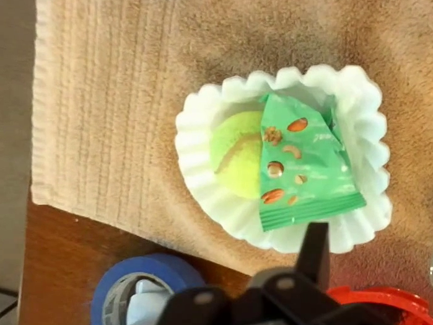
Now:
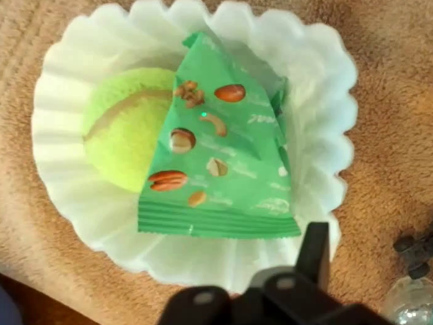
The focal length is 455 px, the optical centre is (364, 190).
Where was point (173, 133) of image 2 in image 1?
[269, 166]
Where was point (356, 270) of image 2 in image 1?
[412, 218]
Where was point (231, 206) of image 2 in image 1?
[316, 198]
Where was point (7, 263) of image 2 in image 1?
[184, 246]
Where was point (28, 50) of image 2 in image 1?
[159, 108]
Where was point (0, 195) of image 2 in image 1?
[168, 205]
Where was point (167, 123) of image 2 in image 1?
[263, 160]
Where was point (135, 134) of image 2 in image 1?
[245, 167]
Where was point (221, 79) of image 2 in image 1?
[289, 118]
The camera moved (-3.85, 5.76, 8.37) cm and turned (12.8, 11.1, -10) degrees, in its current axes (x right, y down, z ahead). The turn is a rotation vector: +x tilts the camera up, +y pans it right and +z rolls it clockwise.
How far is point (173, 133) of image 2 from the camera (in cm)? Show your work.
Same point in image 1: (269, 166)
Lens distortion: small
With the camera's turn undone = (269, 166) rotated by (-12.8, -11.1, 10) degrees = (168, 244)
Parallax in y = 244 − 133 = 111 px
Pixels from centre = 244 − 190 = 54 px
Depth = (focal length × move down − pixels from centre × move ahead) ÷ parallax = (455 × 5.76 − 54 × 8.37) ÷ 111 = (2620.8 − 451.98) ÷ 111 = 2168.82 ÷ 111 = 19.5 cm
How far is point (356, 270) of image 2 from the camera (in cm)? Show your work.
Same point in image 1: (412, 218)
Lens distortion: small
With the camera's turn undone = (412, 218) rotated by (-12.8, -11.1, 10) degrees = (309, 323)
Parallax in y = 323 − 270 = 53 px
Pixels from centre = 323 − 190 = 133 px
Depth = (focal length × move down − pixels from centre × move ahead) ÷ parallax = (455 × 5.76 − 133 × 8.37) ÷ 53 = (2620.8 − 1113.21) ÷ 53 = 1507.59 ÷ 53 = 28.4 cm
